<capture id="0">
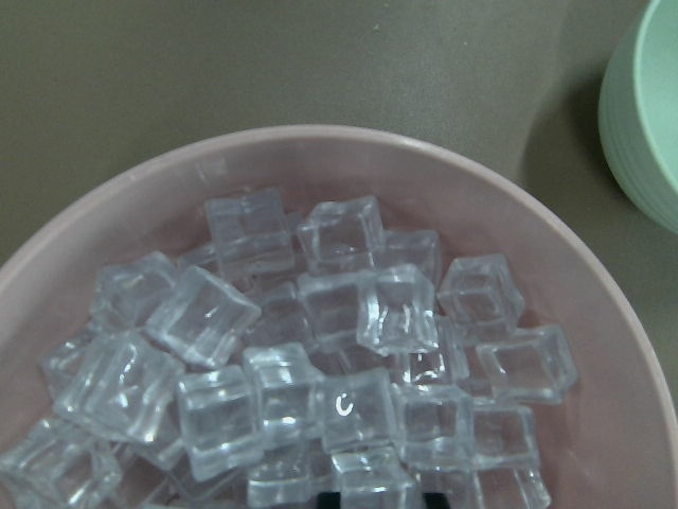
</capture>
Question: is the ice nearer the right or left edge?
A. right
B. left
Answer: B.

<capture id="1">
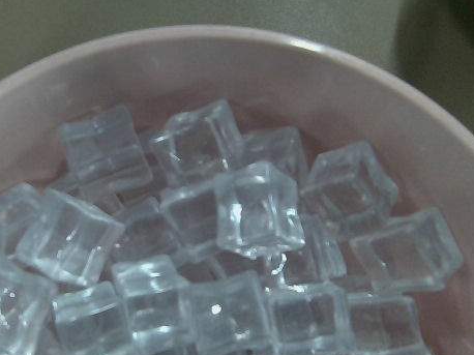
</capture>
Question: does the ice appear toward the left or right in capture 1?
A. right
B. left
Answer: B.

